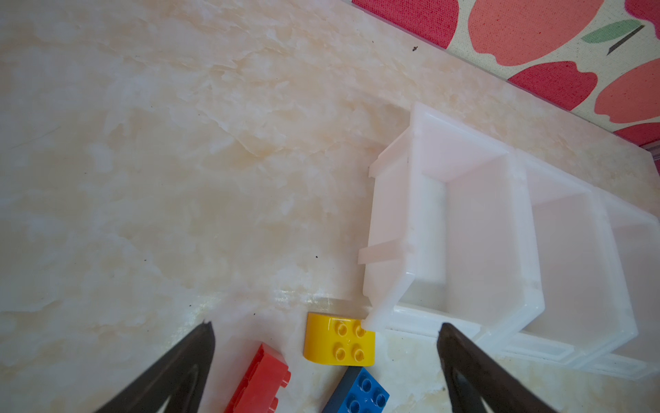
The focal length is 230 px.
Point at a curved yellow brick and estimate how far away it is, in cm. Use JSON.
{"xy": [338, 343], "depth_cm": 18.5}
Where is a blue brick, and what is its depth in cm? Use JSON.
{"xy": [358, 396], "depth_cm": 18.0}
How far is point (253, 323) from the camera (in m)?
0.19
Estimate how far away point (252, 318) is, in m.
0.19
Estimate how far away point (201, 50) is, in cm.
23.9
